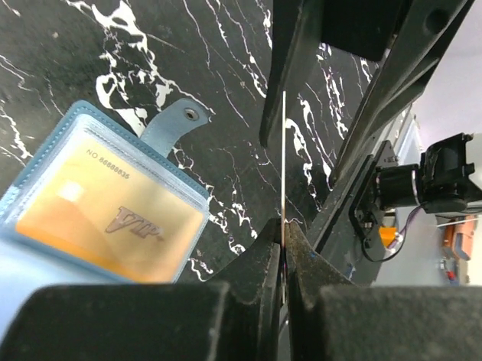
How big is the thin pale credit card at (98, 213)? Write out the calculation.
True size: about 8.7 cm
Endpoints: (46, 179), (180, 268)
Size in the image = sqrt((180 - 46)^2 + (268 - 179)^2) = 161 px
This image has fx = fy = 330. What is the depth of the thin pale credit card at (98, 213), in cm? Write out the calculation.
Depth = focal length * true size / size in the image = 330 * 8.7 / 161 = 17.8 cm
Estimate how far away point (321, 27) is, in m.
0.187
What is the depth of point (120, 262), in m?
0.178
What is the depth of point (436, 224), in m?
0.767
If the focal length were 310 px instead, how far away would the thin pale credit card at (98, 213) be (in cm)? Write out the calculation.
Depth = focal length * true size / size in the image = 310 * 8.7 / 161 = 16.8 cm
